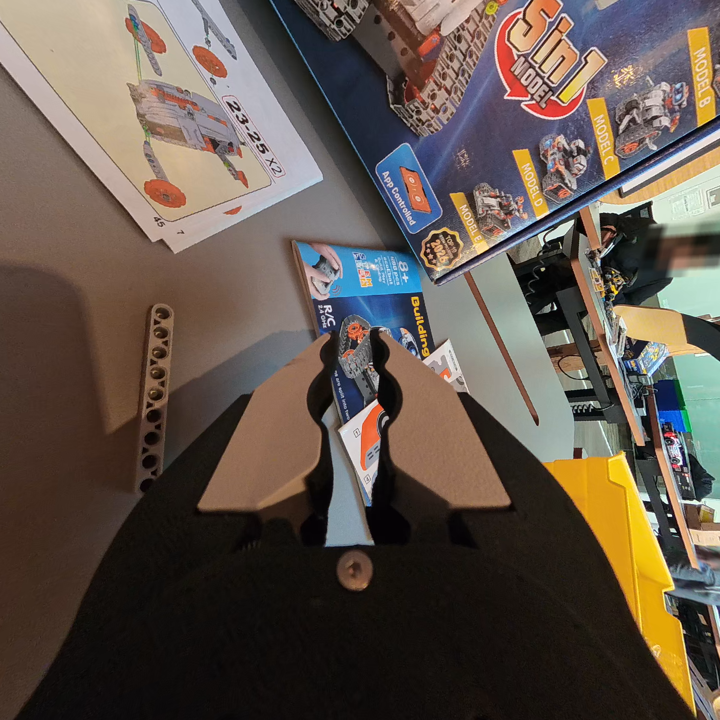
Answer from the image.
Q: Of pixel x=266, y=32 and pixel x=78, y=210, which lies nearer to the camera?
A. pixel x=78, y=210 B. pixel x=266, y=32
A: A.
Q: Distance of pixel x=272, y=420 from the lens?
A. 5 cm B. 8 cm
A: B.
Q: Tell me if pixel x=204, y=326 is farther away than pixel x=307, y=403.
A. Yes B. No
A: A.
Q: Estimate the distance between the camera and pixel x=335, y=67.
A. 36 cm B. 19 cm C. 71 cm D. 139 cm
A: B.
Q: What's the distance to pixel x=48, y=358 from the camera position?
A. 19 cm B. 3 cm C. 10 cm D. 5 cm
A: C.
